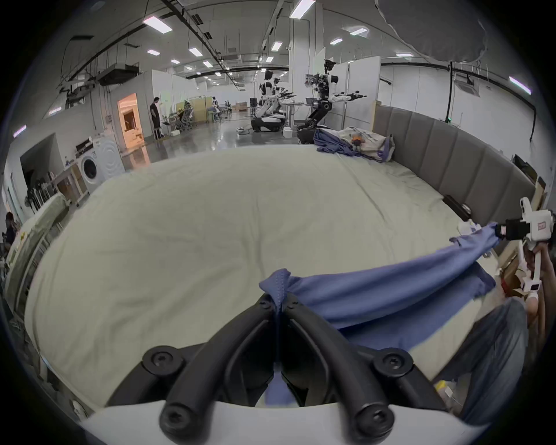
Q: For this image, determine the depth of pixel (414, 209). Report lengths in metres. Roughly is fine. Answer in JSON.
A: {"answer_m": 0.44}
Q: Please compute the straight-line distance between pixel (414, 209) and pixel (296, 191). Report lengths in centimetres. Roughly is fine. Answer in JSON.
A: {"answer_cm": 42}
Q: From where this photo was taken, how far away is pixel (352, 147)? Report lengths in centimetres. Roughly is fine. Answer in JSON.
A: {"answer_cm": 85}
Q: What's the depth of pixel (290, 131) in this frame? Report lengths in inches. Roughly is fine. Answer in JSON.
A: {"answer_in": 121}
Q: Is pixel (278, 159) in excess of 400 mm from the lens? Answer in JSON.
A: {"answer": true}
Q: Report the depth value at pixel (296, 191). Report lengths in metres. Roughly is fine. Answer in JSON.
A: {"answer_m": 0.48}
